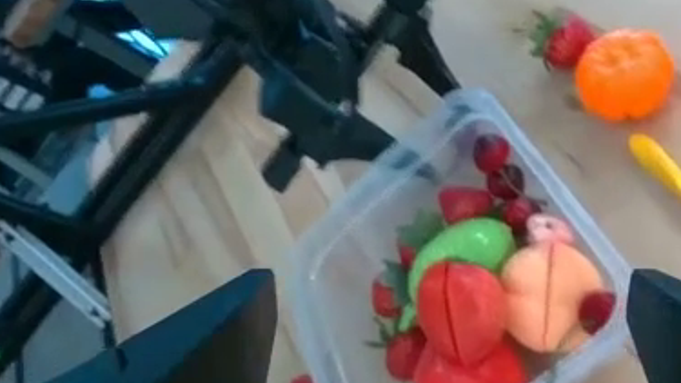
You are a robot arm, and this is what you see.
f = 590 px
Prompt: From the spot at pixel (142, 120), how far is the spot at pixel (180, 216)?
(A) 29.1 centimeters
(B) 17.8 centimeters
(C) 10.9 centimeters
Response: (B) 17.8 centimeters

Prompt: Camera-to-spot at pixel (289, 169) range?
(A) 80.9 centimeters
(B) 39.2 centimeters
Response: (B) 39.2 centimeters

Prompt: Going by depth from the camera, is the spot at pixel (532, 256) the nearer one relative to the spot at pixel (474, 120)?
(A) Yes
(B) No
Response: (A) Yes

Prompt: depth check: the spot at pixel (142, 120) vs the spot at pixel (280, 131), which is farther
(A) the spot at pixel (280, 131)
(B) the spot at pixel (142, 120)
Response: (B) the spot at pixel (142, 120)

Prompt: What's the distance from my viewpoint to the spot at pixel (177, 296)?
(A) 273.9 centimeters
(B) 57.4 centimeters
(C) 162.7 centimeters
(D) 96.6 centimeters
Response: (B) 57.4 centimeters

